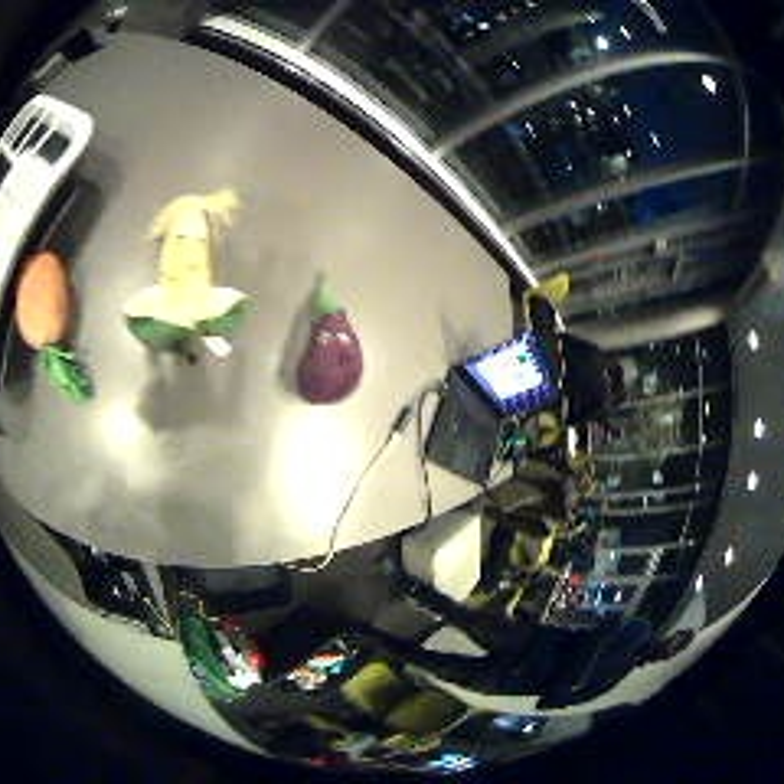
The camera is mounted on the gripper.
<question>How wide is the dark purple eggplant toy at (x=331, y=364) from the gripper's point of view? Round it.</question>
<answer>7cm.</answer>
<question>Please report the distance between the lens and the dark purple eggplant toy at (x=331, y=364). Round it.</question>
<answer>33cm.</answer>
